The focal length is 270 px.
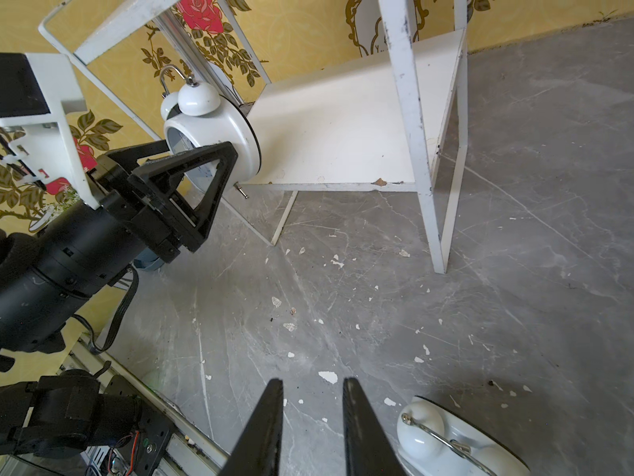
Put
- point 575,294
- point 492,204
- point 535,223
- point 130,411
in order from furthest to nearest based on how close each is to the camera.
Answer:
point 130,411
point 492,204
point 535,223
point 575,294

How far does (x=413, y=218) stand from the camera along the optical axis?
397 millimetres

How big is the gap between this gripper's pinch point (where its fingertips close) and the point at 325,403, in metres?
0.265

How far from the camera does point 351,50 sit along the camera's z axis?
2.220 ft

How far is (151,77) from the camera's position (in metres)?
0.698

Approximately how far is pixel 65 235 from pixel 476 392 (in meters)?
0.377

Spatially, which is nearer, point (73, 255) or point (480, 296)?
point (73, 255)

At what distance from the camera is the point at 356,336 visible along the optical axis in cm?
34.6

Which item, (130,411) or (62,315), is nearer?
(62,315)

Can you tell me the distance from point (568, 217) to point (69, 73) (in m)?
0.476

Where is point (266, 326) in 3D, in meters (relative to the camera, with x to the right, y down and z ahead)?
(-0.078, 0.127, 0.407)

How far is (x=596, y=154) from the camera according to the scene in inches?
13.43

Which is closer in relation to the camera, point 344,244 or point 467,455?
point 467,455

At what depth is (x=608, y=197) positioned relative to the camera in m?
0.313

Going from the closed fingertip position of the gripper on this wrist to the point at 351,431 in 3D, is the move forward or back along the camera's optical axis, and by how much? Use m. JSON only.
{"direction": "back", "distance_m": 0.025}

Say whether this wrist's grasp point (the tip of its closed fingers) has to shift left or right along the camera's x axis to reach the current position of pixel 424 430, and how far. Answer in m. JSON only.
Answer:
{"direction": "right", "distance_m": 0.077}

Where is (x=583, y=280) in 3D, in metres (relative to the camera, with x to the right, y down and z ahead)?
(0.272, 0.040, 0.285)

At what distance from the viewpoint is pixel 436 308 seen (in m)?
0.326

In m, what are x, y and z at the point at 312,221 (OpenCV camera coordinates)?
(-0.008, -0.028, 0.474)

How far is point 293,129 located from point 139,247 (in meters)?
0.223

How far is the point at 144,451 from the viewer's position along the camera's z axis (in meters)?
0.376

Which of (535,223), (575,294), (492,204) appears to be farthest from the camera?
(492,204)

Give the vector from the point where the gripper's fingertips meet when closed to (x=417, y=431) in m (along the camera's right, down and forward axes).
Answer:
(0.076, 0.079, 0.101)

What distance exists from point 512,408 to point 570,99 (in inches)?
15.57

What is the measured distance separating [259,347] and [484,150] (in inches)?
16.87

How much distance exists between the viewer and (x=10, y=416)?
279 millimetres

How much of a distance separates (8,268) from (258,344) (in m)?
0.290
